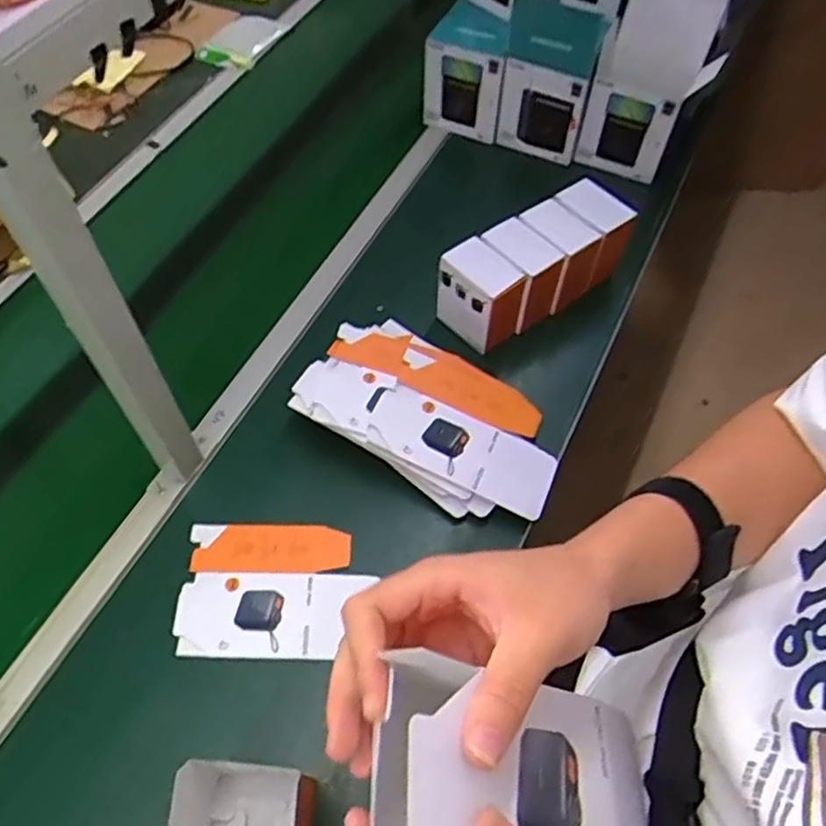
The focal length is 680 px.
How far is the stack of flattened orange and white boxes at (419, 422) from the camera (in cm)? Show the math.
Edge pixels: (310, 364), (538, 517)
Real size: about 34.4 cm
Size in the image = sqrt((538 - 310)^2 + (517 - 364)^2) = 275 px
Distance = focal length * real size / size in the image = 680 * 34.4 / 275 = 85.1 cm
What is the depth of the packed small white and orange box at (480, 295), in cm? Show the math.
Edge pixels: (479, 238), (479, 353)
Real size: about 15.6 cm
Size in the image = 353 - 238 = 115 px
Distance = focal length * real size / size in the image = 680 * 15.6 / 115 = 92.2 cm
